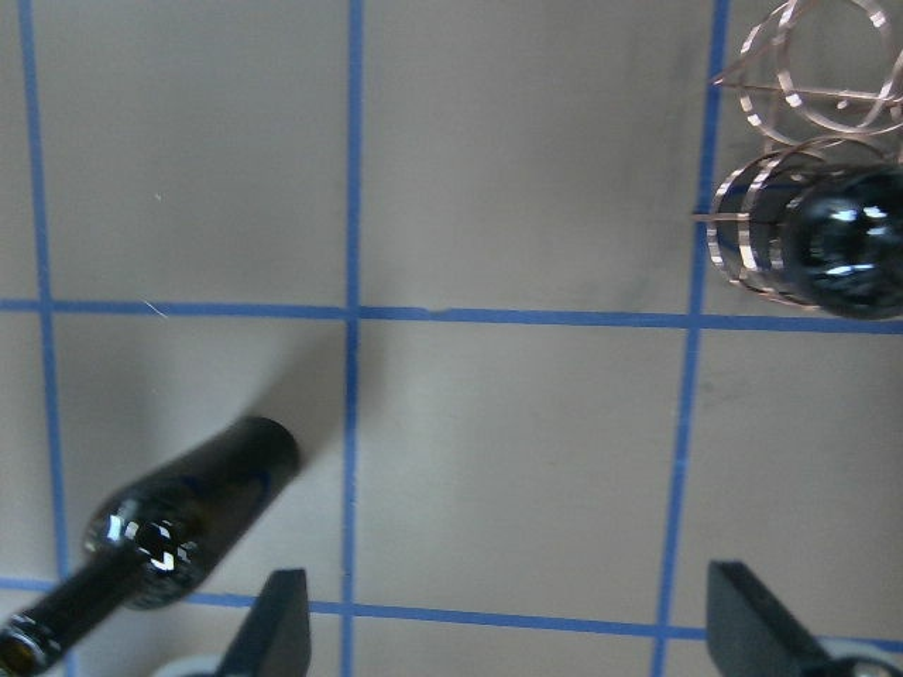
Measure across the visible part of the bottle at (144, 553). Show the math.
Real size ≈ 6.5 cm
Edge pixels: (111, 496), (172, 601)
Size in pixels = sqrt((172 - 111)^2 + (601 - 496)^2) = 121 px
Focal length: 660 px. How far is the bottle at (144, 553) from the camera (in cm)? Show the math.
Depth = focal length * real size / size in pixels = 660 * 6.5 / 121 = 35.5 cm
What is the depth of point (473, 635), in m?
0.516
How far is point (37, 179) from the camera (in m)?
0.488
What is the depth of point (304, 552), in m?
0.518
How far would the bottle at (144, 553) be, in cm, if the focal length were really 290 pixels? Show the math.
Depth = focal length * real size / size in pixels = 290 * 6.5 / 121 = 15.6 cm
